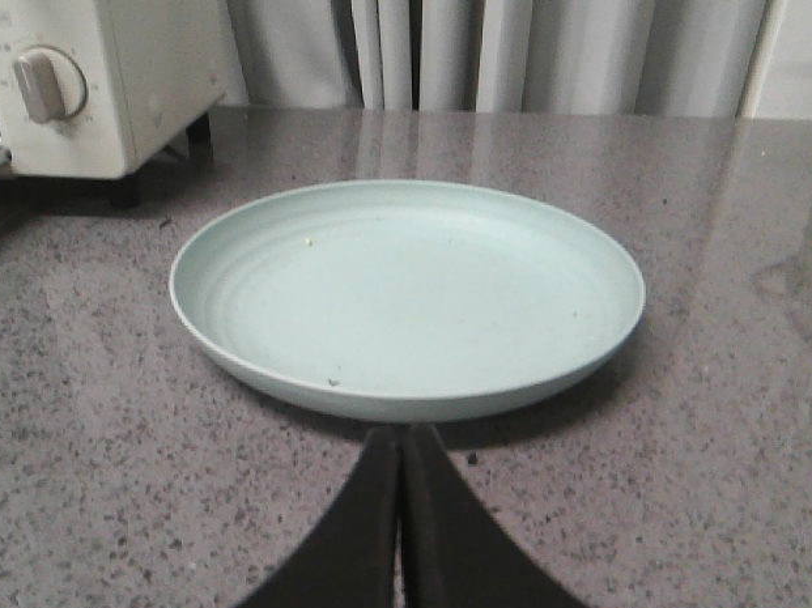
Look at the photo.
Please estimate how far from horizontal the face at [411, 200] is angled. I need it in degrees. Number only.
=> 54
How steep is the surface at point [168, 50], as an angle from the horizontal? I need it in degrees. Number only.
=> 89
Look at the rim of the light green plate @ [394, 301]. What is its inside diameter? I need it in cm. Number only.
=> 19.5
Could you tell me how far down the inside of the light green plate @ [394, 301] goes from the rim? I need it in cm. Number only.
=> 2.4
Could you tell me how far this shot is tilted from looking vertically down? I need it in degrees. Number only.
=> 60
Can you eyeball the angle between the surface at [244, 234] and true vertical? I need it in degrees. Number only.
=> 35
